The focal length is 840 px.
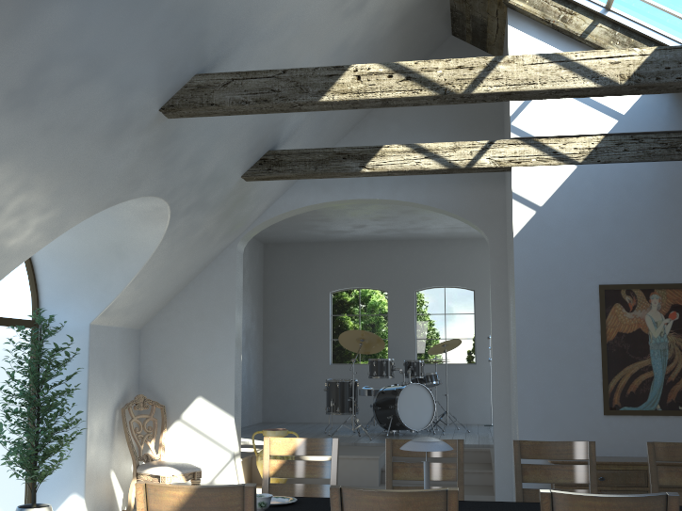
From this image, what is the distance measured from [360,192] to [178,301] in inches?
86.5

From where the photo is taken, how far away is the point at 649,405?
21.7 ft

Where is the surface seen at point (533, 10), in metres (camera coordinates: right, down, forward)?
(1.62, -2.06, 7.06)

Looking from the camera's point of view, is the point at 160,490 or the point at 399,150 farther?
the point at 399,150

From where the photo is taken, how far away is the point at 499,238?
27.0ft

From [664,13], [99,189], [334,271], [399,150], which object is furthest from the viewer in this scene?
[334,271]

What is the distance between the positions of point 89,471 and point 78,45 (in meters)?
4.39

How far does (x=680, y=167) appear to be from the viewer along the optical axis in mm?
6815

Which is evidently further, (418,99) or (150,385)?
(150,385)

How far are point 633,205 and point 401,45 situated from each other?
2.56m

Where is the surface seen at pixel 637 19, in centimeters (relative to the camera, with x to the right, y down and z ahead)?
(241, -192, 683)

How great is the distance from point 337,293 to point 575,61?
898cm

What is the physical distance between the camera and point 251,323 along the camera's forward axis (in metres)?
13.1

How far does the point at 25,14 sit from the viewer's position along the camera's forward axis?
3904mm

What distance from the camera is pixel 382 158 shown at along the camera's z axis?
7224mm

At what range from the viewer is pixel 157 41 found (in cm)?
485

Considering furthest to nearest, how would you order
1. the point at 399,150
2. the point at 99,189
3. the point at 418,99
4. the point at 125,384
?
the point at 125,384 → the point at 399,150 → the point at 99,189 → the point at 418,99

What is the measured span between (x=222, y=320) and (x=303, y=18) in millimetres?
3644

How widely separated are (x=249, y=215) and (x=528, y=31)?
10.4ft

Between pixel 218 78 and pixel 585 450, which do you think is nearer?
pixel 585 450

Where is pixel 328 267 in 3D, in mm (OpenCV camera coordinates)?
(-209, 202, 13731)

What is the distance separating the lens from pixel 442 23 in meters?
8.08

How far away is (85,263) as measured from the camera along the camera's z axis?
7450mm
